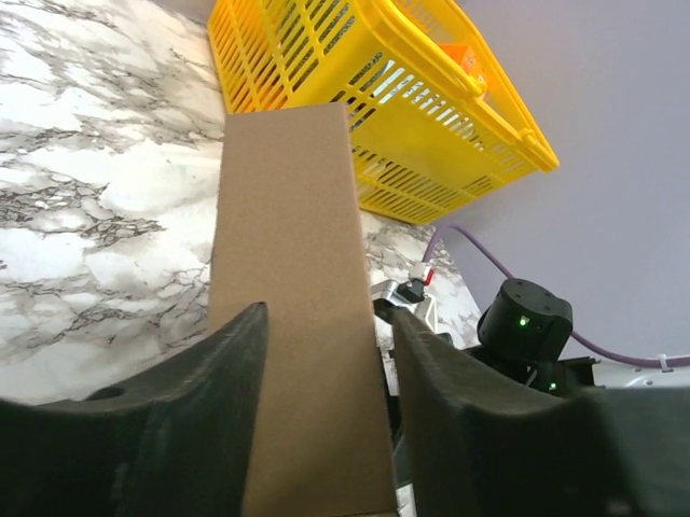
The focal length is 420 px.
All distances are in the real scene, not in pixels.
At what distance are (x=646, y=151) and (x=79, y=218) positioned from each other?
2.487 feet

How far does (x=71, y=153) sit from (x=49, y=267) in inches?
4.28

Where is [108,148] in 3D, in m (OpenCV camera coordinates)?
(-0.212, -0.102, 0.370)

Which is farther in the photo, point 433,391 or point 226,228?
point 226,228

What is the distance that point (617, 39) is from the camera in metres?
0.66

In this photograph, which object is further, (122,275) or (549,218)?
(549,218)

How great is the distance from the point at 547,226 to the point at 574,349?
8.64 inches

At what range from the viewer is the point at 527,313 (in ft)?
1.22

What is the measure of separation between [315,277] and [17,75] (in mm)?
353

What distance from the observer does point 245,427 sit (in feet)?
0.37

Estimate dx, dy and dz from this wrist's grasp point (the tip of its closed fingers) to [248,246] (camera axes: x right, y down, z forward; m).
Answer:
(-0.033, -0.026, 0.018)

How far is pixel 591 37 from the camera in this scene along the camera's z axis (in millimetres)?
676

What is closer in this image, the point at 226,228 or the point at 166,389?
the point at 166,389

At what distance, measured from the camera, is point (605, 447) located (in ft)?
0.11

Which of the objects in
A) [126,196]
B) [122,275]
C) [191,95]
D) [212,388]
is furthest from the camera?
[191,95]

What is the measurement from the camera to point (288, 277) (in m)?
0.16

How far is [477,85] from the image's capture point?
0.41 meters

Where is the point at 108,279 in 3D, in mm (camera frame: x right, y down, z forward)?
(-180, 12, 314)

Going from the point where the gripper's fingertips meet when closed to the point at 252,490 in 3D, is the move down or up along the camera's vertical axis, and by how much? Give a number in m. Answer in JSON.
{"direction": "down", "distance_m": 0.049}

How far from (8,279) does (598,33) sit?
831 millimetres

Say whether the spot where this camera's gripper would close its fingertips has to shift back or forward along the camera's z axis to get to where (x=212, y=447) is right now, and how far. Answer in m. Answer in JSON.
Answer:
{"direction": "back", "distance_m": 0.063}

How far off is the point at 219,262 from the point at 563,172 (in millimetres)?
713

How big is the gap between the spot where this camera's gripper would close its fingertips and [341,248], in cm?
3.0

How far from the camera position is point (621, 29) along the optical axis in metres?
0.65

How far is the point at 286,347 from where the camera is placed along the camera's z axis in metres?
0.15

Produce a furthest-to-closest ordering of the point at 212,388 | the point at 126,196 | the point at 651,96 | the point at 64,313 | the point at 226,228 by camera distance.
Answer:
the point at 651,96 → the point at 126,196 → the point at 64,313 → the point at 226,228 → the point at 212,388

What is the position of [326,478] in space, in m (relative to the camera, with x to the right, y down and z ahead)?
(-0.007, 0.065, 0.127)
